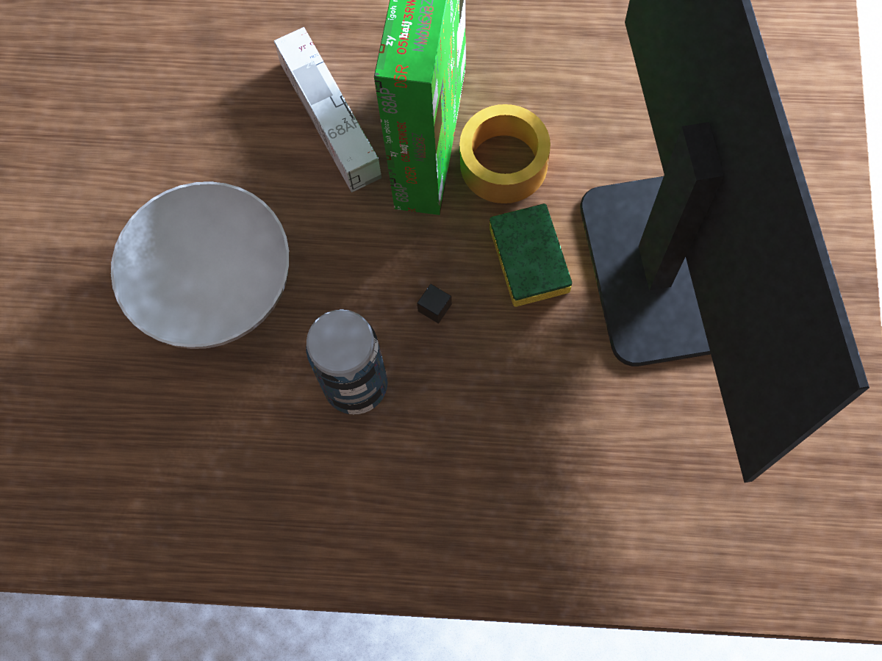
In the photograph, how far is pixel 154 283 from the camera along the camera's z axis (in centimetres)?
122.9

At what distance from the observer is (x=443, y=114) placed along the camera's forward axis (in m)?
1.142

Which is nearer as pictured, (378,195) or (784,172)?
(784,172)

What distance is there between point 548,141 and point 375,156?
19.8 cm

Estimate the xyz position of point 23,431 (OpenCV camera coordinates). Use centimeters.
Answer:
(-45.9, 11.1, 119.1)

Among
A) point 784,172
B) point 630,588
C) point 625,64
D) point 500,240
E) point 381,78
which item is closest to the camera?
point 784,172

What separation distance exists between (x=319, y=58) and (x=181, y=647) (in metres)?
0.980

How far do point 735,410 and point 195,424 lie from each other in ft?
1.876

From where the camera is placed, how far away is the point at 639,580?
112.1cm

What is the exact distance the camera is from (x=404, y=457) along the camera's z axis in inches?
46.05

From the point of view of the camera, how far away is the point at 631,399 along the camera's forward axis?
118.4 centimetres

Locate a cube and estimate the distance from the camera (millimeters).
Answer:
(434, 303), 1197 millimeters

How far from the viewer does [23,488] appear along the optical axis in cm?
117.0

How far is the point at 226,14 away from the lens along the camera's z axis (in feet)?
4.465

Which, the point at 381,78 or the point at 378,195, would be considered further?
the point at 378,195

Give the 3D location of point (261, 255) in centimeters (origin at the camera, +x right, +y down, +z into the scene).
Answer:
(-20.5, -8.5, 123.8)

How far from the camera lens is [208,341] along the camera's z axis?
1188mm

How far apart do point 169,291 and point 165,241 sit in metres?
0.058
